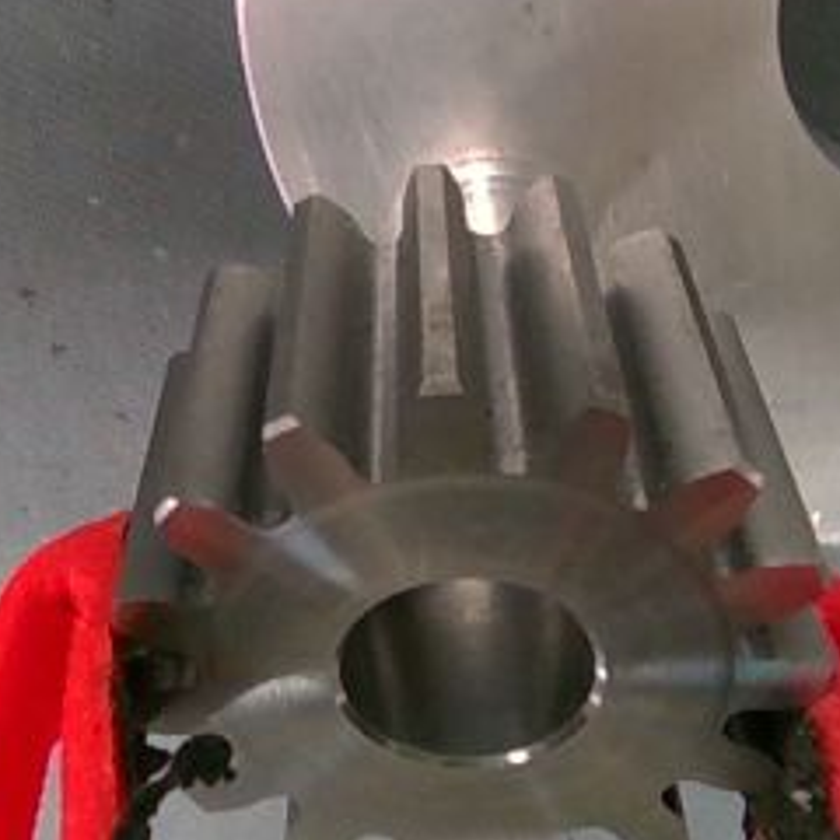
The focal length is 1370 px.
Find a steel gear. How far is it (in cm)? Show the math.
Location: (470, 554)
Edges: (159, 650), (767, 419)
Span in the image = √((767 - 159)² + (650 - 419)²) = 650 px
Actual span ≈ 3.8 cm
Distance = focal length · actual span / span in the image = 1370 · 3.8 / 650 = 8.0 cm
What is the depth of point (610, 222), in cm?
12.5
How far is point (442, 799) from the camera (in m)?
0.08
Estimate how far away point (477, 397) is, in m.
0.08
